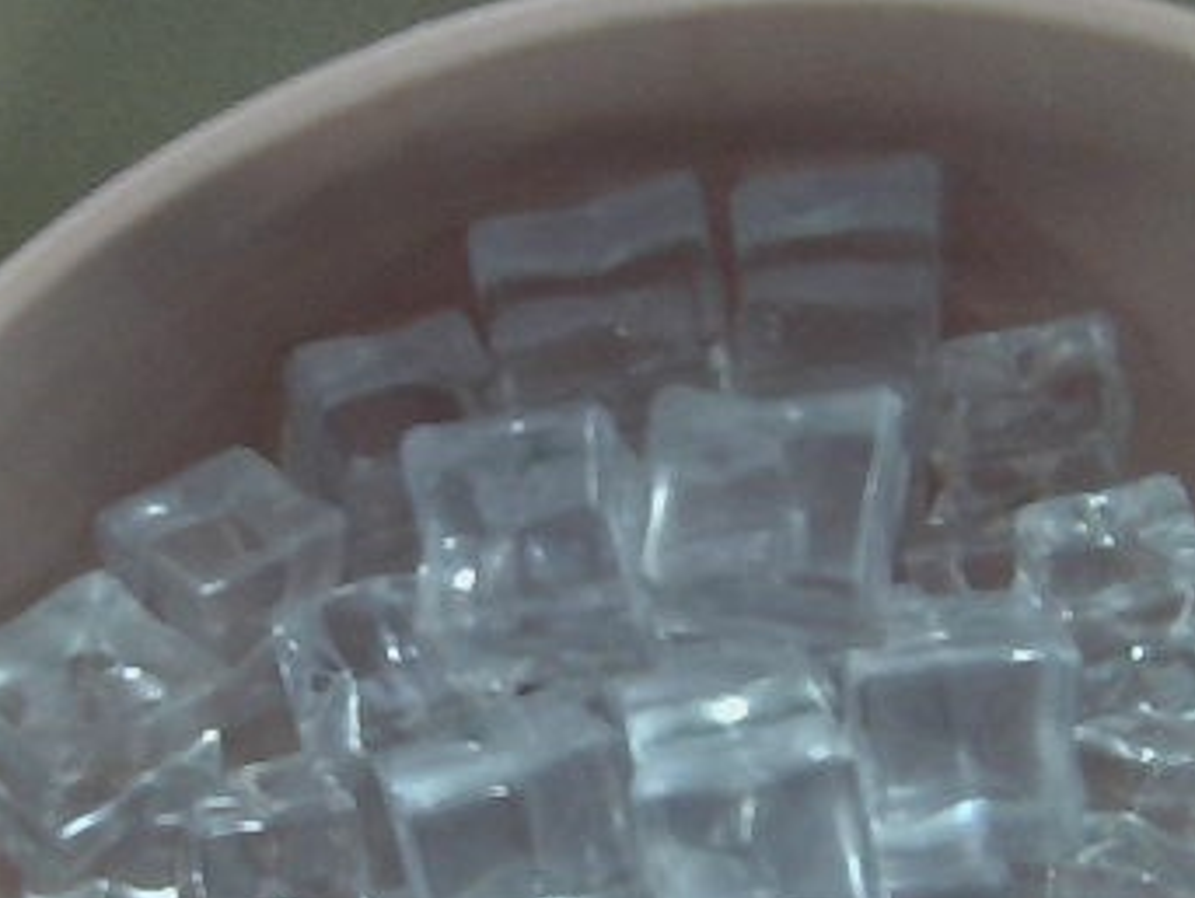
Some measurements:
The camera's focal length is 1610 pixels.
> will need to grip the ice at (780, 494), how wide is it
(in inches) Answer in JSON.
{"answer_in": 1.0}
